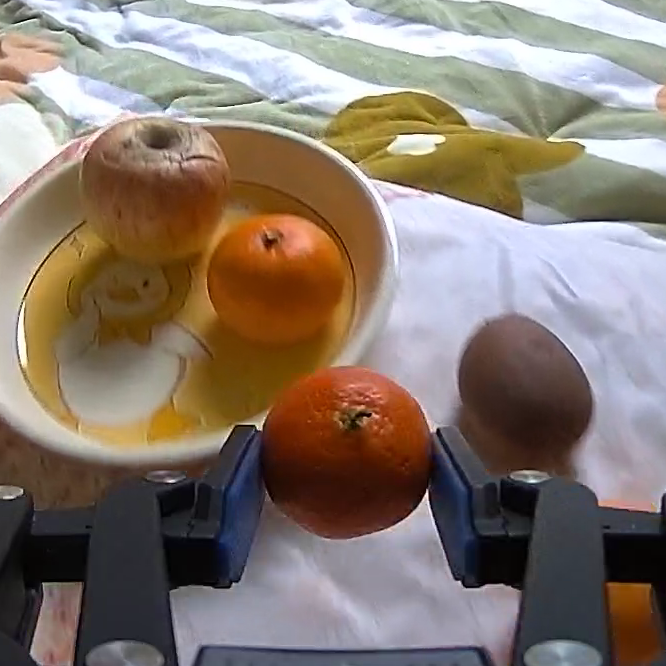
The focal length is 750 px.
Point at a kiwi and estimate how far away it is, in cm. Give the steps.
Pixel: (524, 382)
Edges: (458, 390), (594, 398)
Apparent span = √((594 - 458)² + (398 - 390)²) = 136 px
Physical span ≈ 5.3 cm
Distance = focal length × physical span / apparent span = 750 × 5.3 / 136 = 29.2 cm
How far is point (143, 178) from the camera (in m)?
0.312
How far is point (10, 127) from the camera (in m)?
0.764
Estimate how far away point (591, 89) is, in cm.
76.0
